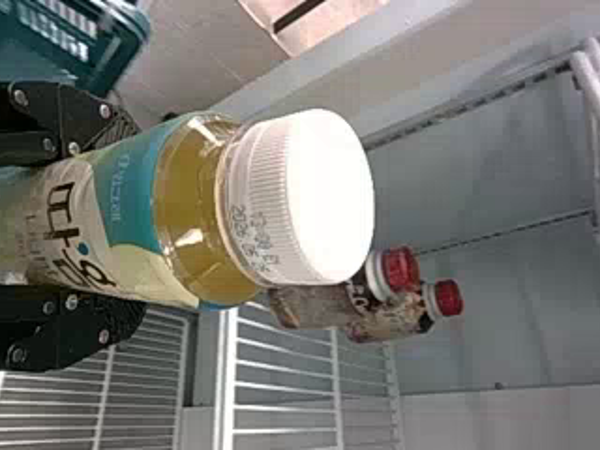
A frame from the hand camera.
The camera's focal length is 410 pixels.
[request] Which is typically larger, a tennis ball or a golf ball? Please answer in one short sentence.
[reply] A tennis ball is typically larger than a golf ball.
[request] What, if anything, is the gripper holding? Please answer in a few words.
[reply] A bottle with a white cap
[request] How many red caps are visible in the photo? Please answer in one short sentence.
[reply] There are two red caps visible.
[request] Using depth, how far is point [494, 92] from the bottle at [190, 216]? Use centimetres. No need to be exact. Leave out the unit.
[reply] 30
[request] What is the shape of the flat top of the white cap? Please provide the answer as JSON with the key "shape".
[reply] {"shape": "round"}
